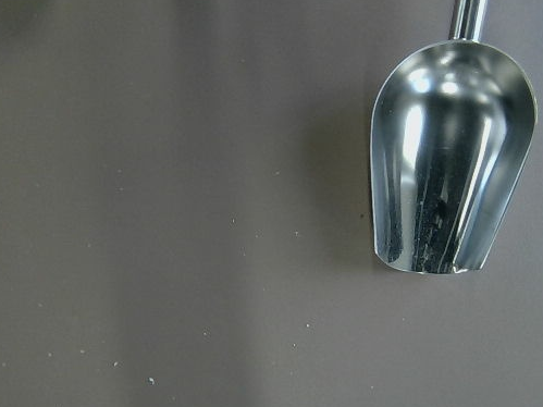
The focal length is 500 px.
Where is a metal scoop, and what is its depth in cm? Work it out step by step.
Location: (454, 109)
Edge pixels: (380, 90), (531, 135)
Size in the image = sqrt((531 - 380)**2 + (135 - 90)**2) = 158 px
True size ~ 9.4 cm
Depth = focal length * true size / size in the image = 500 * 9.4 / 158 = 29.7 cm
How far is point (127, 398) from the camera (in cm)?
34.5
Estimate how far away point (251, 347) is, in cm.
34.3
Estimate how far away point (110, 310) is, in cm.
34.1
